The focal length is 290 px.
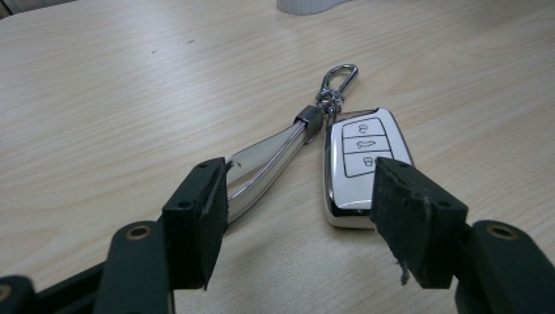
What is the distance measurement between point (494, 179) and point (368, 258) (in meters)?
0.077

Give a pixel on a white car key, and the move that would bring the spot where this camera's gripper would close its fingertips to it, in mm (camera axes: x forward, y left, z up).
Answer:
(363, 162), offset (16, -29, 5)

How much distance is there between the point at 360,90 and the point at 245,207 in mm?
114

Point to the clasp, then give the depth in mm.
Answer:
(340, 75), 203 mm

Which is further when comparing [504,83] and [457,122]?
[504,83]

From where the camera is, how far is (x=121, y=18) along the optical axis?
30.8 cm

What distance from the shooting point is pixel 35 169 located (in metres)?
0.166

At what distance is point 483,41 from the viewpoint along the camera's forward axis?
0.722 feet

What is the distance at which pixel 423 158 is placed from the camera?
0.148m

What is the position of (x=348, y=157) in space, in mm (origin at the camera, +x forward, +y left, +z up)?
(132, -33, 0)

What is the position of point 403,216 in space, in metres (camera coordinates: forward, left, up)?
(0.077, -0.034, -0.016)

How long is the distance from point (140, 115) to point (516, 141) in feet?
0.738

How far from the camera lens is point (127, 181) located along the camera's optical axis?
15.4cm

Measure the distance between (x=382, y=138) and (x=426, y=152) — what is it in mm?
31

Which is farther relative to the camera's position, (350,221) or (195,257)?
(350,221)

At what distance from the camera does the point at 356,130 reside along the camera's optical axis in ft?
0.470

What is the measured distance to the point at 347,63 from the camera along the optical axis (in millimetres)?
214

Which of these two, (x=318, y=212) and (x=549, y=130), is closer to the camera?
(x=318, y=212)

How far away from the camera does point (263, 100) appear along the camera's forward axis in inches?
7.57
